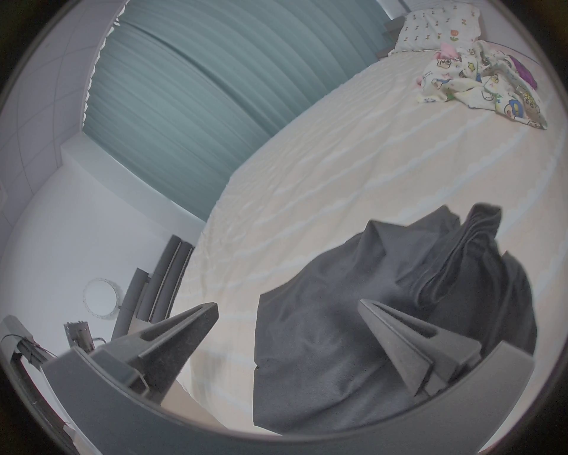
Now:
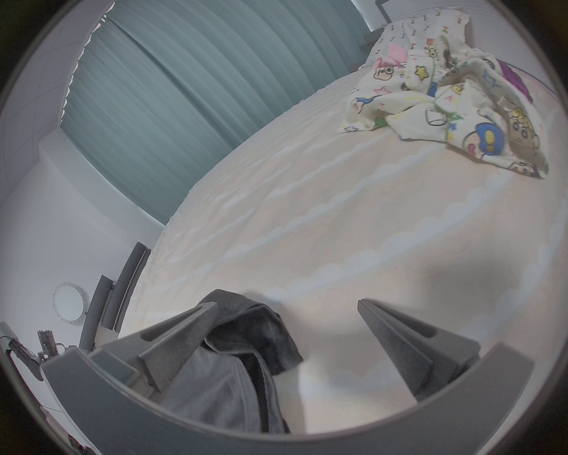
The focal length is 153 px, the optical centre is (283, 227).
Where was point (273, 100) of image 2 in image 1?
[308, 88]
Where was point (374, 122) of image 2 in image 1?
[446, 96]
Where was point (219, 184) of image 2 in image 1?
[288, 156]
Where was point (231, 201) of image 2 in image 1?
[330, 157]
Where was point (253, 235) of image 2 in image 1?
[392, 165]
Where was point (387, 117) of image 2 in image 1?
[455, 94]
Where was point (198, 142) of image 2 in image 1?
[234, 132]
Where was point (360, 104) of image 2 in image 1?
[440, 83]
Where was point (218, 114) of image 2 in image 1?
[254, 104]
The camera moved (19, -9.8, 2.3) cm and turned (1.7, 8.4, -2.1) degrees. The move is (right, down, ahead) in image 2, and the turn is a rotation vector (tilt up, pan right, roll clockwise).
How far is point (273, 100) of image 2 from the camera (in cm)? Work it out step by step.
Match in image 1: (308, 88)
Lens distortion: too large to triangulate
Depth ≈ 106.5 cm
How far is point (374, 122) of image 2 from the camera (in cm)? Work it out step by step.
Match in image 1: (446, 96)
Lens distortion: too large to triangulate
Depth ≈ 18.4 cm
